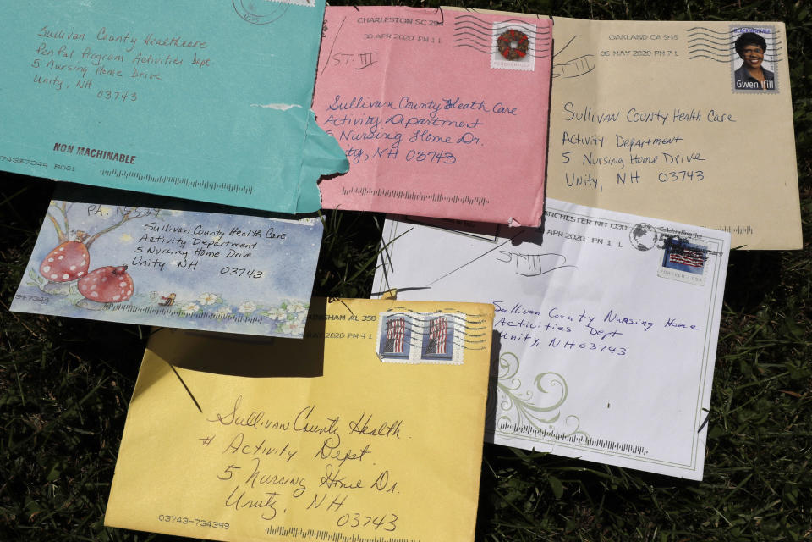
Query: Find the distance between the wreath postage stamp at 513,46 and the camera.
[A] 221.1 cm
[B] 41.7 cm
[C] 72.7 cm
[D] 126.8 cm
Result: [B] 41.7 cm
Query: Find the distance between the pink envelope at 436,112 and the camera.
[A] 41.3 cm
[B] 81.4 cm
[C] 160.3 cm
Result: [A] 41.3 cm
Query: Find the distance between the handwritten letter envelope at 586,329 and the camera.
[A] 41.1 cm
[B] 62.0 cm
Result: [A] 41.1 cm
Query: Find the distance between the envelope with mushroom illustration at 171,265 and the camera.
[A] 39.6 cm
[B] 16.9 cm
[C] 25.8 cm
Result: [A] 39.6 cm
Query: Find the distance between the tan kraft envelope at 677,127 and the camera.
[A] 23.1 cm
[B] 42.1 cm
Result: [B] 42.1 cm
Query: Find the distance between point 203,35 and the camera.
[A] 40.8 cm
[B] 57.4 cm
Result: [A] 40.8 cm
